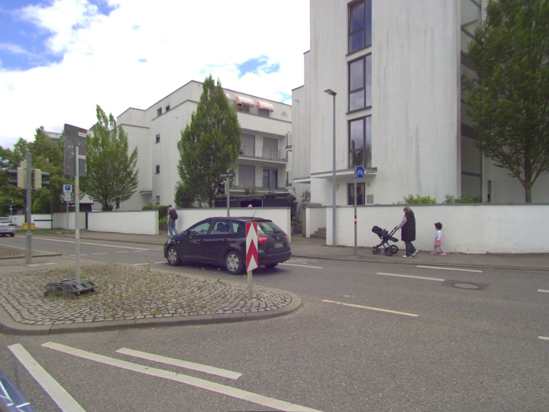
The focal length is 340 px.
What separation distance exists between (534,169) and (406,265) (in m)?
6.82

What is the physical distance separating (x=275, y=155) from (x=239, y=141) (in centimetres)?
1227

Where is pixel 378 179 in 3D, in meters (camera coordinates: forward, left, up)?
(15.83, -4.75, 1.19)

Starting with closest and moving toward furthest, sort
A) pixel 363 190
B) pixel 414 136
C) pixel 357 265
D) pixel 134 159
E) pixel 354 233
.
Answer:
pixel 357 265 → pixel 354 233 → pixel 414 136 → pixel 363 190 → pixel 134 159

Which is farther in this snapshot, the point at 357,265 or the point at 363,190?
the point at 363,190

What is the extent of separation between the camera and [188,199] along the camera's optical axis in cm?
2263

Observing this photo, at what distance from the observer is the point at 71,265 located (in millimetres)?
9803

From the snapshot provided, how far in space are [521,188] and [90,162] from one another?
29.6m

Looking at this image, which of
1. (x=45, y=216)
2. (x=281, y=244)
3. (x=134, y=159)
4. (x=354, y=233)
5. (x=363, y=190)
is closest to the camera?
(x=281, y=244)

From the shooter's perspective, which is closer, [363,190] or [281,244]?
[281,244]

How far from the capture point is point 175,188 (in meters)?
29.0

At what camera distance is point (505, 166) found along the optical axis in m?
15.2

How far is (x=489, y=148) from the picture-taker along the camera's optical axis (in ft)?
41.4

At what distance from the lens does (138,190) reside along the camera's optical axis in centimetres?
3576

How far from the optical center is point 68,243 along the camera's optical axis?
19.3 metres

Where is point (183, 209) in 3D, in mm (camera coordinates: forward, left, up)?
(24410, 6530, -231)

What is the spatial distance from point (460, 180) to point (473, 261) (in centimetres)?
443

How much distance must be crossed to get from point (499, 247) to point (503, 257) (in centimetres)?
61

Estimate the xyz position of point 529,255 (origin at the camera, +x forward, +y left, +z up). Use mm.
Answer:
(10811, -7912, -1502)

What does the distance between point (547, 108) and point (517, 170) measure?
4.69 metres

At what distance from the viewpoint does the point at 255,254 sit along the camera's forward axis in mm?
8131

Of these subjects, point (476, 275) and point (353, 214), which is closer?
point (476, 275)

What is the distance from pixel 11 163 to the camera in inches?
1185
